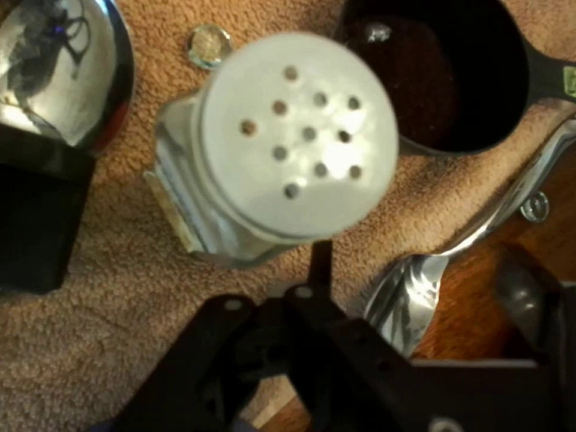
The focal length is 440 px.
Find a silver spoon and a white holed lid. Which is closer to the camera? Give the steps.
Silver spoon: at (411, 294), depth ≈ 20.3 cm
White holed lid: at (300, 135), depth ≈ 8.4 cm
Depths: 8.4 < 20.3
Answer: white holed lid
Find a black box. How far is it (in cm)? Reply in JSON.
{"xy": [12, 204], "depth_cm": 13.2}
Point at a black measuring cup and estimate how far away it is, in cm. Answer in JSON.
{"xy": [435, 72], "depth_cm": 21.9}
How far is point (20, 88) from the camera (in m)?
0.14
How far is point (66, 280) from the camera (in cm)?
15.4
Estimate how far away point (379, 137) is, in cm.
9.0
